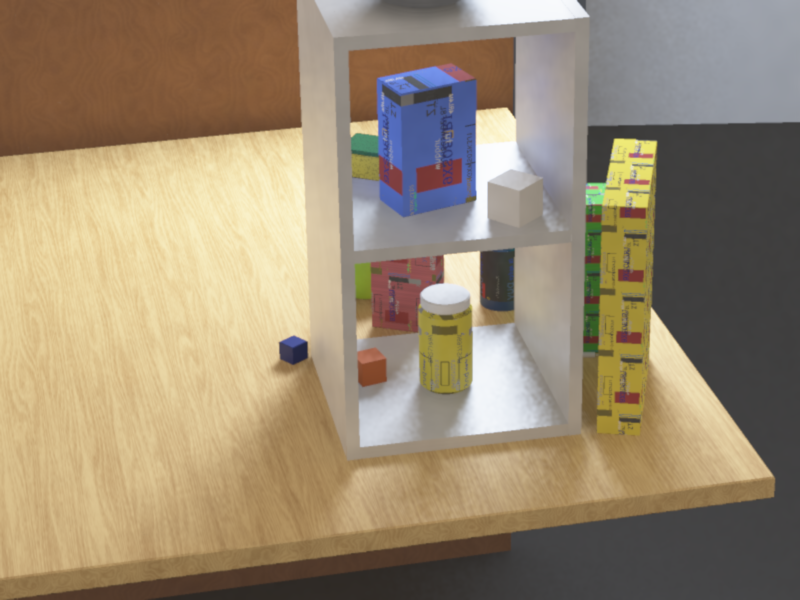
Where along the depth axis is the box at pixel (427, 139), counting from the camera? ~2.68 meters
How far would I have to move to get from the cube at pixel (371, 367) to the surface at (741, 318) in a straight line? ~2.32 meters
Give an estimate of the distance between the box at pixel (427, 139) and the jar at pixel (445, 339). ~0.28 meters
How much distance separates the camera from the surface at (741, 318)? ~5.05 meters
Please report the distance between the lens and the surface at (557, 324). ~2.79 meters
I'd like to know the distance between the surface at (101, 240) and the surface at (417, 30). ~0.97 meters
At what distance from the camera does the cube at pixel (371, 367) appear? ~2.87 meters
